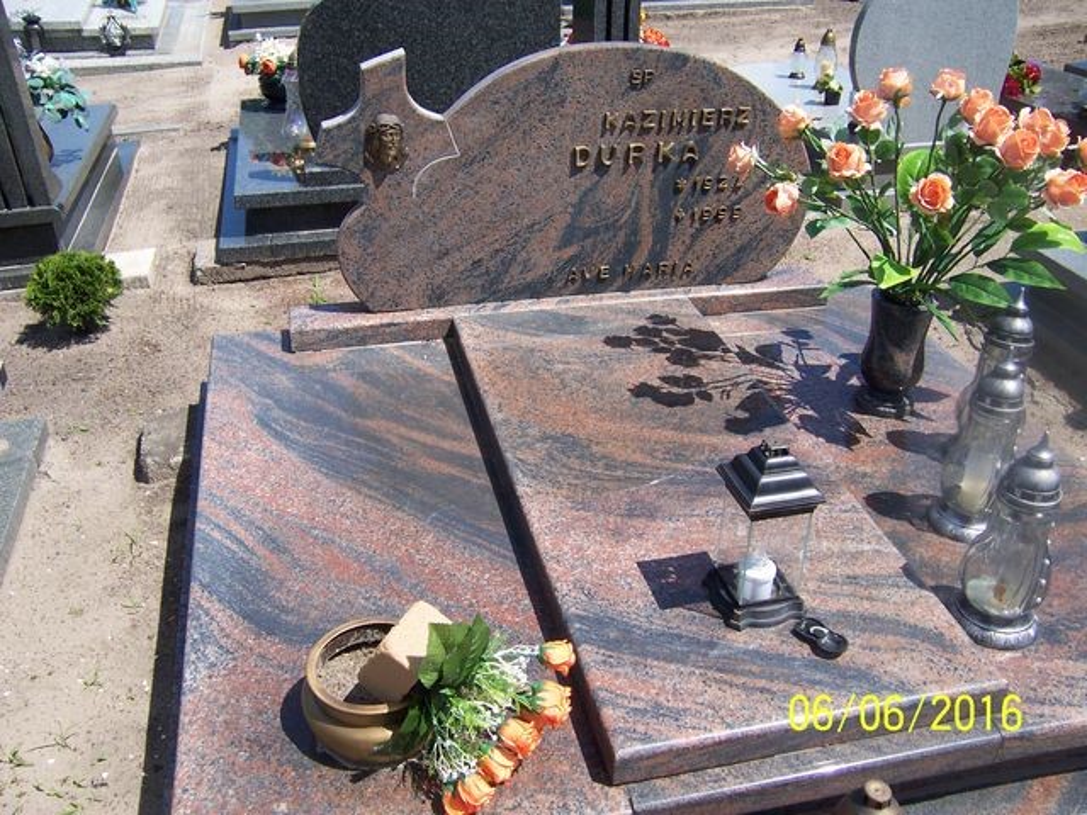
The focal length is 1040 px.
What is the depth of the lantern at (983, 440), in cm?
198.0
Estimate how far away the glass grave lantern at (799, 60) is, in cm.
560.4
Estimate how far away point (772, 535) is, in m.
1.631
